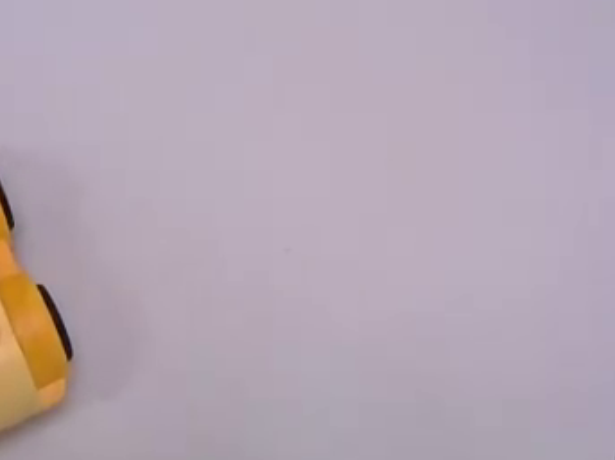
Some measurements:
How far is the white table at pixel (327, 190) located from the point at (538, 298) (centimetres)? Digits only.
Answer: 10.2
How far is the point at (372, 423) located from the point at (164, 396) (centimetres)? Digits only.
Answer: 7.5
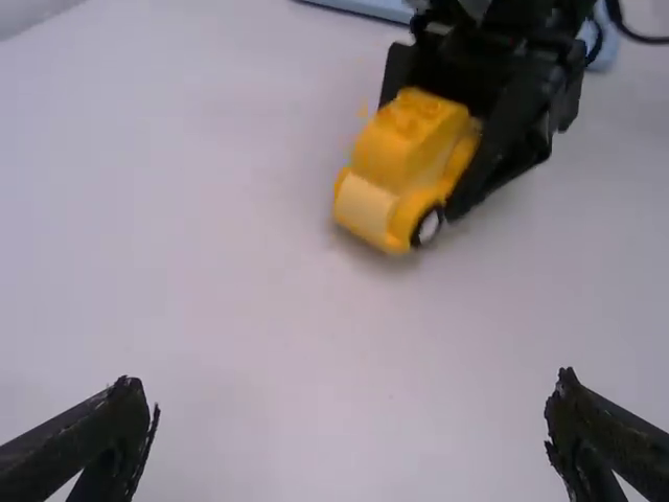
How far is the yellow toy car at pixel (410, 153) located from the point at (534, 225) (centimetres)? Digits only.
Answer: 12.5
How far is the point at (153, 279) located from the point at (239, 327) (centimetres)? Digits only.
Answer: 5.6
